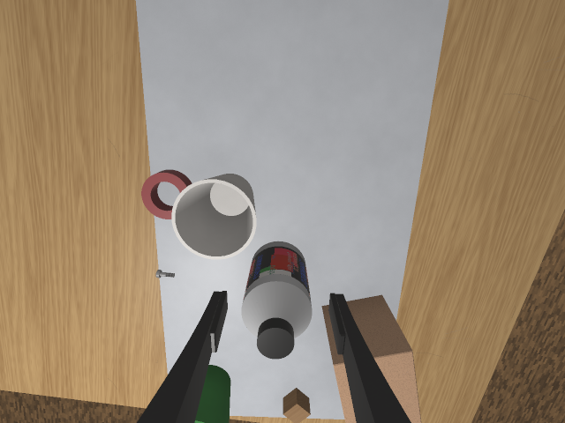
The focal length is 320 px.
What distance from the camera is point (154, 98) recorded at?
1.072 ft

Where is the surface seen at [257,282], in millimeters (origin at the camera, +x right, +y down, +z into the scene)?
(-23, 65, 291)

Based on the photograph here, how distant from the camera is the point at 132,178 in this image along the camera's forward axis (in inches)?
13.90

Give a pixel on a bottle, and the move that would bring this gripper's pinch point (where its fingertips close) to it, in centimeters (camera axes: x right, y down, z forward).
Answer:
(277, 299), offset (-0.2, 3.7, 13.5)

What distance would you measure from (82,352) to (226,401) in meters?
0.21

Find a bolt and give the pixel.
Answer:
(163, 274)

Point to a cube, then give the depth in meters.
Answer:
(296, 406), 0.412 meters

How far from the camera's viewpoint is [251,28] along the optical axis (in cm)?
30.8

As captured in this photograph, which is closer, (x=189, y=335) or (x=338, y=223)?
(x=338, y=223)

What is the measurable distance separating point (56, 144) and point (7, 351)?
297 mm

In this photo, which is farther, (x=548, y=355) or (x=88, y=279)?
(x=548, y=355)

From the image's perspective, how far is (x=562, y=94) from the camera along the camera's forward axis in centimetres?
32.5

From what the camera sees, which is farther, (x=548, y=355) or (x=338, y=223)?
(x=548, y=355)

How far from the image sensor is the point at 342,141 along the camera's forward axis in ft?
1.11

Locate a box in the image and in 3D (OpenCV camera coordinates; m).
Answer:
(384, 352), at (0.098, 0.135, 0.304)

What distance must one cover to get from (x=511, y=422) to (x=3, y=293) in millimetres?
2029

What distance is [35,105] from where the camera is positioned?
0.33m

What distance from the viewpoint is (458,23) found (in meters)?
0.31

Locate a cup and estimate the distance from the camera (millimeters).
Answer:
(215, 217), 345 millimeters

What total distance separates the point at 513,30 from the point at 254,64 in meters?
0.25

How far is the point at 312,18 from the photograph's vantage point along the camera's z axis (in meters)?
0.30

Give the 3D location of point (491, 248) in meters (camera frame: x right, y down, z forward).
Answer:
(0.247, 0.044, 0.375)
